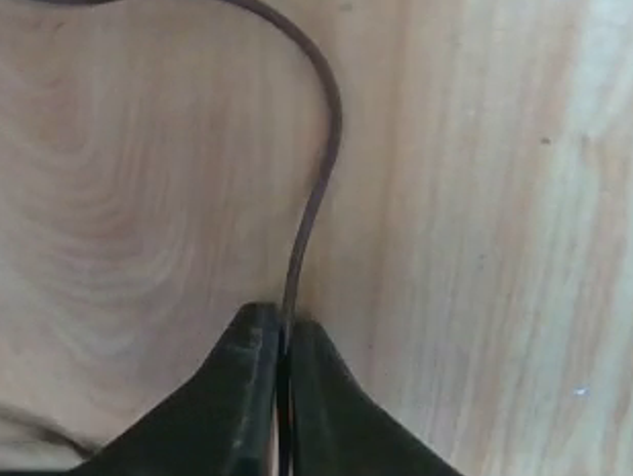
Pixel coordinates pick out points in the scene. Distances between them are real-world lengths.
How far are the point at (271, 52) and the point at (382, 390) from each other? ~6.6 cm
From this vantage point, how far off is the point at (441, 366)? ~15.4 cm
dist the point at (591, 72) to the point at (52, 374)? ~10.6 cm
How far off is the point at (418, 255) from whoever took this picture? ~14.1 cm
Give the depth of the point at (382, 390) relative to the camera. ~15.8 cm
